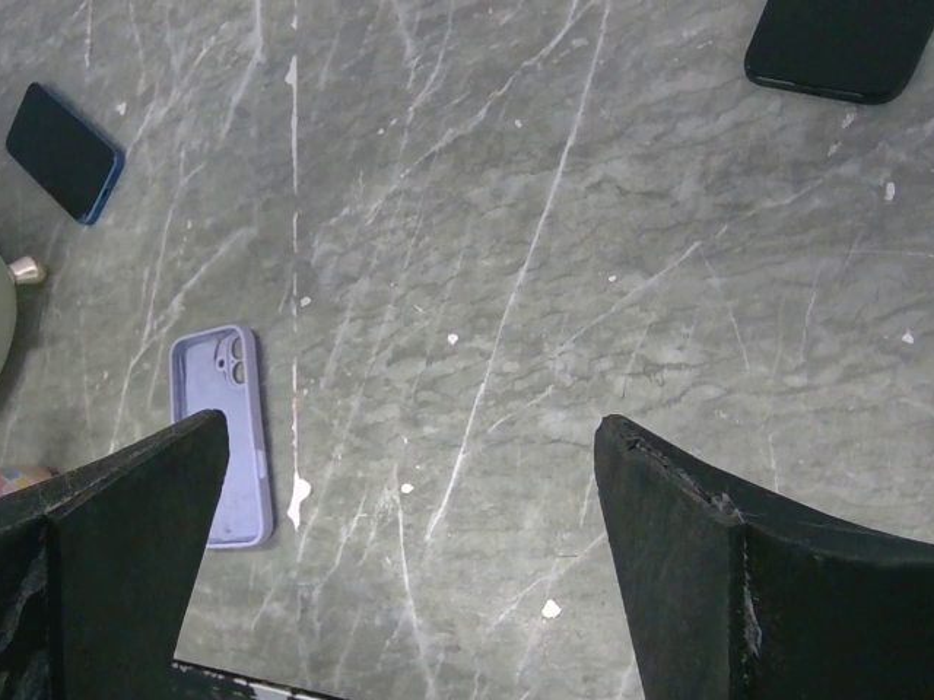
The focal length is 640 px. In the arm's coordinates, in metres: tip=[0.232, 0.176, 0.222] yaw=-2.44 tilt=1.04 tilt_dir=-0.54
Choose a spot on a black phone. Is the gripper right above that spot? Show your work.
Black phone: pixel (842, 44)
Going straight down, the gripper lands at: (614, 413)
Error right in the image ≈ 0.111 m
Error up in the image ≈ 0.173 m
Image right, in the arm's axes = (cos(yaw), sin(yaw)) = (cos(-2.44), sin(-2.44)) = (-0.764, -0.645)
Image up, in the arm's axes = (-sin(yaw), cos(yaw)) = (0.645, -0.764)
Move = error right · image right + error up · image up = 0.111 · (-0.764, -0.645) + 0.173 · (0.645, -0.764) = (0.027, -0.204) m
New position = tip + move = (0.232, 0.176) + (0.027, -0.204) = (0.259, -0.028) m
Distance to move = √(0.027² + (-0.204)²) = 0.206 m
Lined up (within 0.02 m)? 0.206 ≥ 0.02, so no
